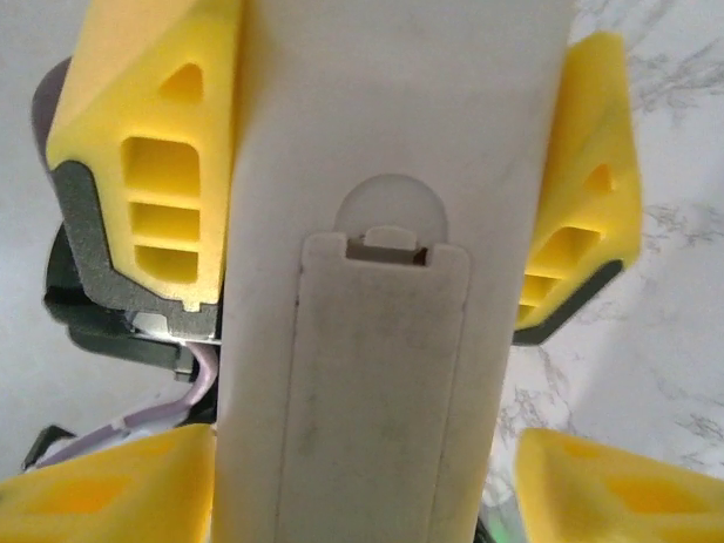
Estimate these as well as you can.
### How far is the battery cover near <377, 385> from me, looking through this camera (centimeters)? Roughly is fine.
~7 cm

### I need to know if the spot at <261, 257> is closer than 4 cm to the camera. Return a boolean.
false

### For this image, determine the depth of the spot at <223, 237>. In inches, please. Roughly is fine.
~3 in

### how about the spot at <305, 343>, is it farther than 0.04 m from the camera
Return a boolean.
true

